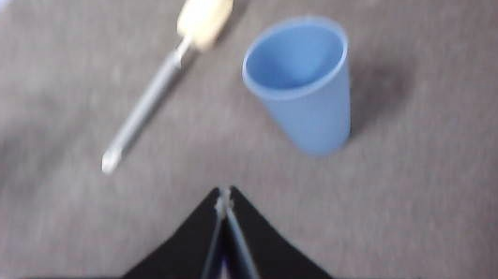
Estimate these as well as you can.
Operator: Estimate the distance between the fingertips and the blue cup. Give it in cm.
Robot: 26.1
